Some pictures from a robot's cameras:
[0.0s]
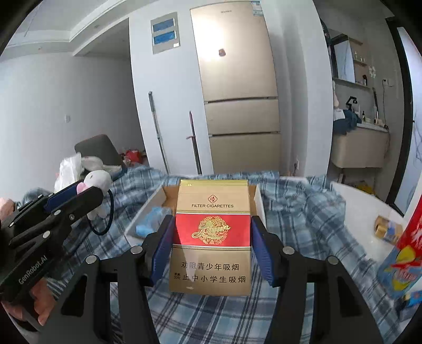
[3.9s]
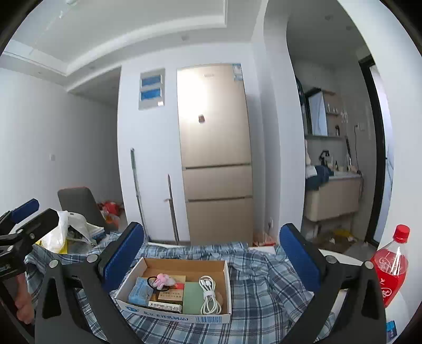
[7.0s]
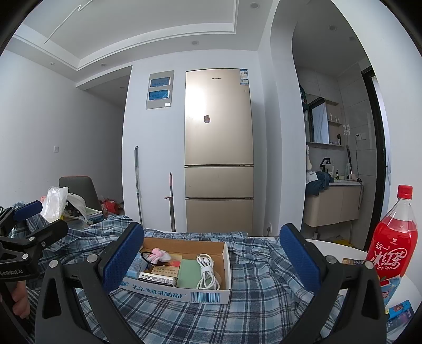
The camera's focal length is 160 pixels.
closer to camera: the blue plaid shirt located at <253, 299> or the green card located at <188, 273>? Should be the blue plaid shirt.
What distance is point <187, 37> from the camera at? About 137.5 cm from the camera.
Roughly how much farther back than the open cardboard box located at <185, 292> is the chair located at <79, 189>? Approximately 65.1 cm.
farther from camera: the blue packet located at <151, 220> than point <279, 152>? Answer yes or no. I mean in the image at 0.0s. no
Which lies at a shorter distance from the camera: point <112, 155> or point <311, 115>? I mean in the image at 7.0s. Point <311, 115> is nearer.
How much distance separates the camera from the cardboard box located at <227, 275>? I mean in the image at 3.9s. 32.5 cm, roughly.
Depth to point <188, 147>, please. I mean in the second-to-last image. That's 117.3 cm.
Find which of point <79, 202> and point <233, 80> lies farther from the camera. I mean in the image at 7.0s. Point <233, 80>, I'd say.
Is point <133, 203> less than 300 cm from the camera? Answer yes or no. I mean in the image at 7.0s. yes
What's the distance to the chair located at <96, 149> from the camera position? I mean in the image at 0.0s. About 91.3 cm.
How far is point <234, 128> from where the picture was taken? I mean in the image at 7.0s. It's roughly 116.6 cm from the lens.
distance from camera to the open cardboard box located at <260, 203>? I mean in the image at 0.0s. The open cardboard box located at <260, 203> sits about 30.0 cm away.
